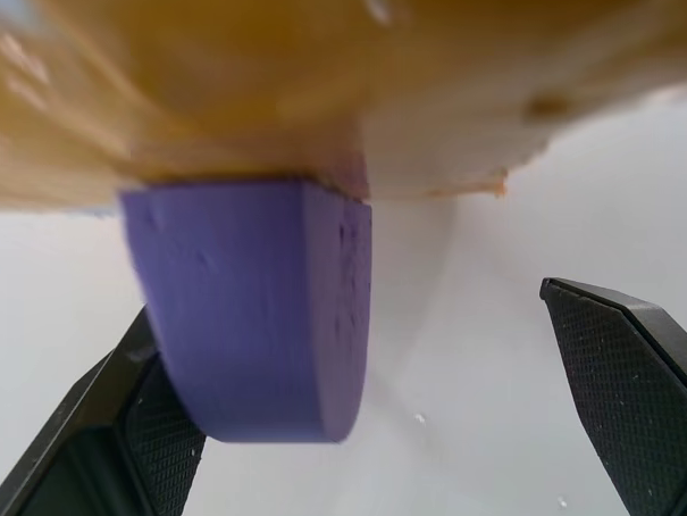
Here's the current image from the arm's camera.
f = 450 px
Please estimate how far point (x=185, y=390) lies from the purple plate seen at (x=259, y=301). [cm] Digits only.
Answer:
1.9
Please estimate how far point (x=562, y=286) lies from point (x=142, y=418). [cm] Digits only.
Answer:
8.4
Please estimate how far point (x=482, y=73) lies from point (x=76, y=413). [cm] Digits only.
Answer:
6.7
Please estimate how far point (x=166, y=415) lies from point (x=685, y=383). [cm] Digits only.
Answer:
7.6
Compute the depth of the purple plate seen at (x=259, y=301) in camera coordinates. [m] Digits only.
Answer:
0.056
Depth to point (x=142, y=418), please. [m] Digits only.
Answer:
0.063
